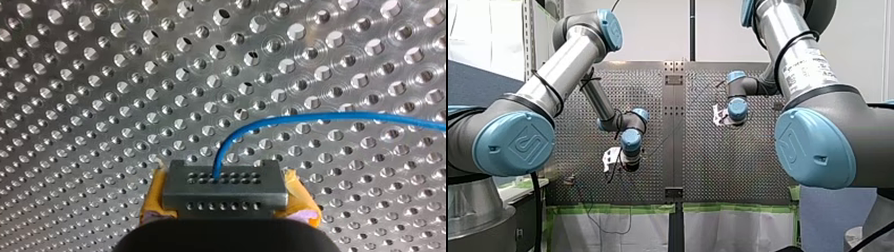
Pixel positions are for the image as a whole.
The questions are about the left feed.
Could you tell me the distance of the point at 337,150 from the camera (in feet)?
0.727

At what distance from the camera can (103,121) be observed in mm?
250

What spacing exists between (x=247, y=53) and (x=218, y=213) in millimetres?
109

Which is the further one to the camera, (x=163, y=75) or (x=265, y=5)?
(x=163, y=75)

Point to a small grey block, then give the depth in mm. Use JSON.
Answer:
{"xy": [226, 184], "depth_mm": 114}

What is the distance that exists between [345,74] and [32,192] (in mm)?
303

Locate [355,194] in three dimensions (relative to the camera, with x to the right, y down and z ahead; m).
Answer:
(0.094, 0.049, 0.244)

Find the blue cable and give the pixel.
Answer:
(317, 117)

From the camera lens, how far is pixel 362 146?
21.6 centimetres

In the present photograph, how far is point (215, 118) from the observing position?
22.7 cm

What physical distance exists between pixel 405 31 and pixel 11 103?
0.874 feet

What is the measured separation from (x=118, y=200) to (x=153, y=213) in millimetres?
210

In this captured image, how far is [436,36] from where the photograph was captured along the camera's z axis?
16.8 cm

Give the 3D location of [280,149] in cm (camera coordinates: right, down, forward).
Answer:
(3.8, 1.6, 23.1)

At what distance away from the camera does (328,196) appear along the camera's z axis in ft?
0.818

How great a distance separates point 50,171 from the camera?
302mm

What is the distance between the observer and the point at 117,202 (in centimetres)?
31.0

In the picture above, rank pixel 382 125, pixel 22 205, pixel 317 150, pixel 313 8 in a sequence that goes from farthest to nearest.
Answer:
pixel 22 205
pixel 317 150
pixel 382 125
pixel 313 8

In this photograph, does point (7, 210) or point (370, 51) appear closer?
point (370, 51)
